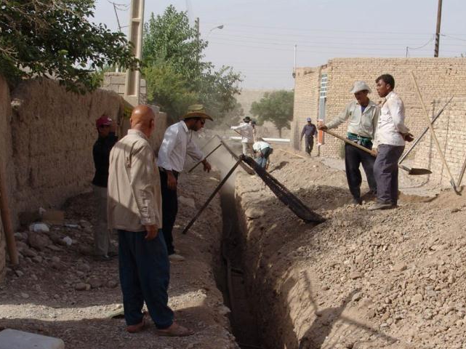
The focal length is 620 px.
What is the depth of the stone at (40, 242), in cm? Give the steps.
Edge pixels: (27, 241), (50, 241)
True span ~ 23.5 cm
Apparent span = 50 - 27 = 23 px
Depth = focal length * true span / apparent span = 620 * 23.5 / 23 = 633.5 cm
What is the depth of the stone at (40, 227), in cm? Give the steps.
Edge pixels: (29, 226), (49, 228)
True span ~ 21.5 cm
Apparent span = sqrt((49 - 29)**2 + (228 - 226)**2) = 20 px
Depth = focal length * true span / apparent span = 620 * 21.5 / 20 = 666.5 cm
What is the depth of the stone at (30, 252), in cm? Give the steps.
Edge pixels: (21, 251), (37, 255)
True span ~ 16.6 cm
Apparent span = sqrt((37 - 21)**2 + (255 - 251)**2) = 16 px
Depth = focal length * true span / apparent span = 620 * 16.6 / 16 = 643.2 cm
